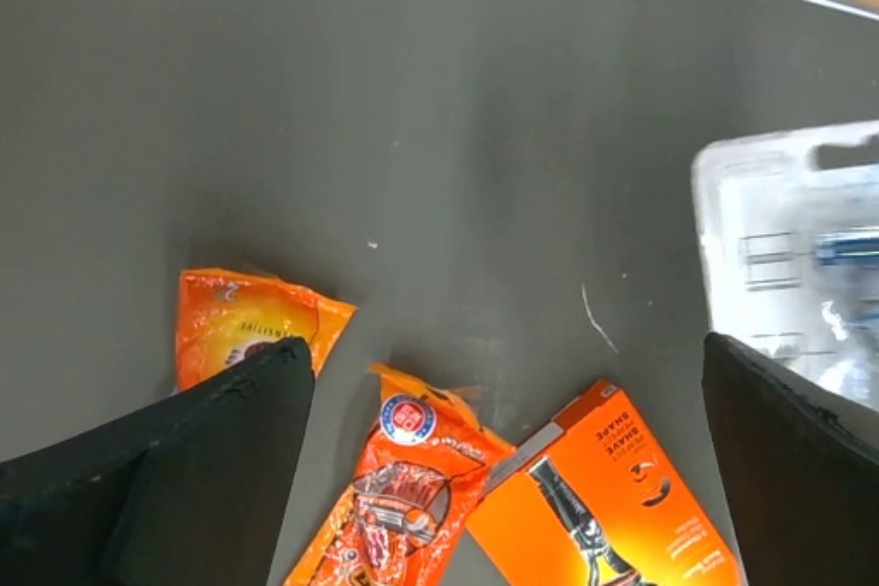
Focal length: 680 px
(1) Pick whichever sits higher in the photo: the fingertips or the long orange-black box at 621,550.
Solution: The fingertips
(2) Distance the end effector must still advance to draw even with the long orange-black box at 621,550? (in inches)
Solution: Approx. 1.1 in
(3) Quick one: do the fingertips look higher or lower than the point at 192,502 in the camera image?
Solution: Higher
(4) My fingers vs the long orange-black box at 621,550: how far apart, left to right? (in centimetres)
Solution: Right 6.0 cm
